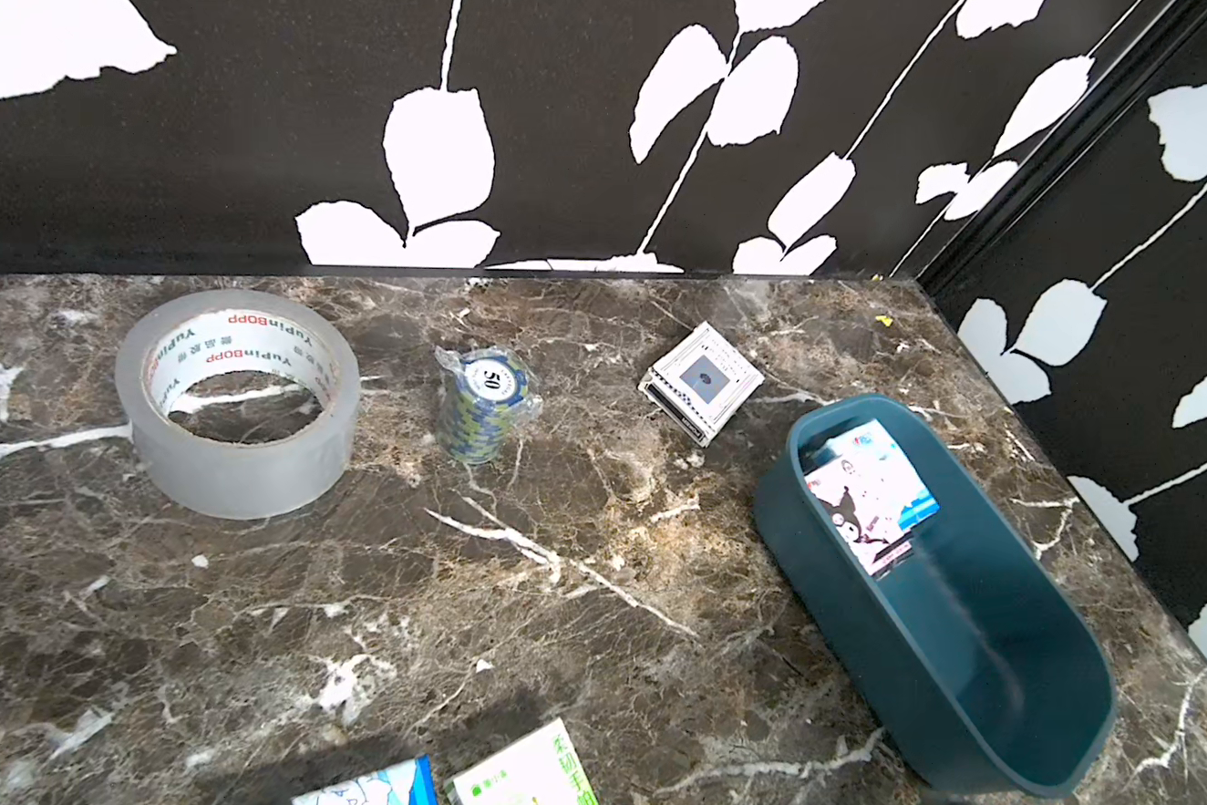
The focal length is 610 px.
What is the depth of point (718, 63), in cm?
43.2
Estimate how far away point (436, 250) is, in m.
0.46
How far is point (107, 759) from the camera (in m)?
0.23
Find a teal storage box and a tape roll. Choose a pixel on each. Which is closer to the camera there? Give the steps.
Teal storage box: at (958, 637), depth ≈ 45.6 cm
Tape roll: at (211, 333), depth ≈ 30.6 cm
Compare the depths: 30.6 < 45.6
Closer to the camera: tape roll
